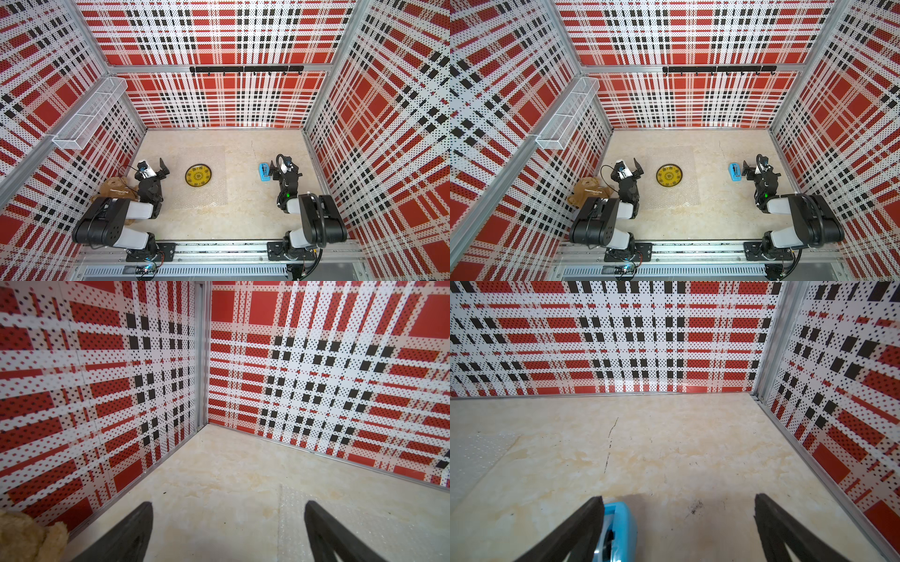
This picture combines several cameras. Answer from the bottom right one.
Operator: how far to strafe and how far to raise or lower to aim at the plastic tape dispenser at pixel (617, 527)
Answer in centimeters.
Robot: 5.9 cm to the left, 7.6 cm down
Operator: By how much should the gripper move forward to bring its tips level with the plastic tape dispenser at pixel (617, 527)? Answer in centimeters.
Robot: 3.5 cm
